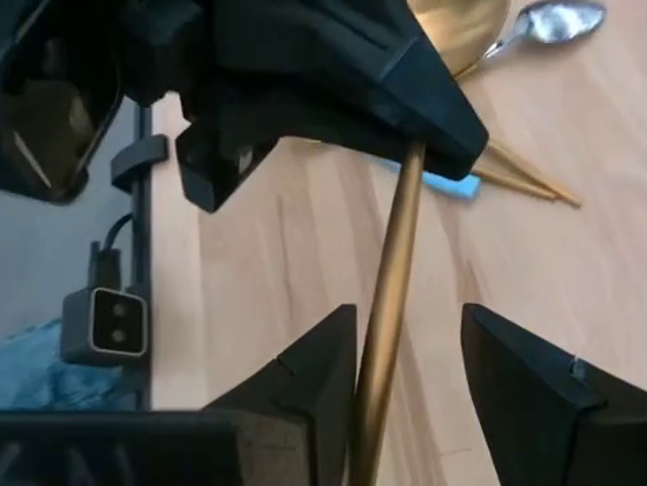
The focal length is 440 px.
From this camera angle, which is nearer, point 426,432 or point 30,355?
point 426,432

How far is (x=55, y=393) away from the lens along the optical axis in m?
0.713

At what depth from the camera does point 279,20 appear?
106 millimetres

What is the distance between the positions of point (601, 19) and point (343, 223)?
0.222 m

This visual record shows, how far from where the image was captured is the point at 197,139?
0.176 meters

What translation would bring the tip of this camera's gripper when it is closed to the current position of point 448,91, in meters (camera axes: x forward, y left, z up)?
(0.009, -0.012, 0.061)

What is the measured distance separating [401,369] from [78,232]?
1.425 m

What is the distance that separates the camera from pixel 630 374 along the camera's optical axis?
0.203m

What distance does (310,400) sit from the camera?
0.201ft

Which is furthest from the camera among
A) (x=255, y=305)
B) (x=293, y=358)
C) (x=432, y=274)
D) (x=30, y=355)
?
(x=30, y=355)

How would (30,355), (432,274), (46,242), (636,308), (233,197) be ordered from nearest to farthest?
1. (636,308)
2. (432,274)
3. (233,197)
4. (30,355)
5. (46,242)

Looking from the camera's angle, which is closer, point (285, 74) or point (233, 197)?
point (285, 74)

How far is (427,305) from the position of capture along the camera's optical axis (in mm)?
256

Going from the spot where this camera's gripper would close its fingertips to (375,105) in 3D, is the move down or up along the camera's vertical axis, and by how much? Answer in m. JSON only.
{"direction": "up", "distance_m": 0.056}

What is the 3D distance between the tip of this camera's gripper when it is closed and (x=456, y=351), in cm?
15.0

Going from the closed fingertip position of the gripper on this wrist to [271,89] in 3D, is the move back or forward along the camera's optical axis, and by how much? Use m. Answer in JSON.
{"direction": "forward", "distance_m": 0.025}

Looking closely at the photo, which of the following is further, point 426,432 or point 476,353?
point 426,432

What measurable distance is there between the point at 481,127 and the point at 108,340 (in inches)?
10.46

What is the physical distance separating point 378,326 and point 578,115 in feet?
0.793

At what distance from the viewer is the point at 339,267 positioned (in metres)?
0.288

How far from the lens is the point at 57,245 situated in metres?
1.433

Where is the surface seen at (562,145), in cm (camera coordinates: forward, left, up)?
(25.6, -14.9, 6.1)

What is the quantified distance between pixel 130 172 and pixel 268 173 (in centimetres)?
13.4

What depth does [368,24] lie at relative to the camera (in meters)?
0.110

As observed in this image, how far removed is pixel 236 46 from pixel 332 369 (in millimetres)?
88

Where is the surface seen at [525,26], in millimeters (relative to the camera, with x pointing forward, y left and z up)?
(283, -137, 148)

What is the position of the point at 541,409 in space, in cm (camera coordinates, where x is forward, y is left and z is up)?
(6.4, -3.4, -2.6)
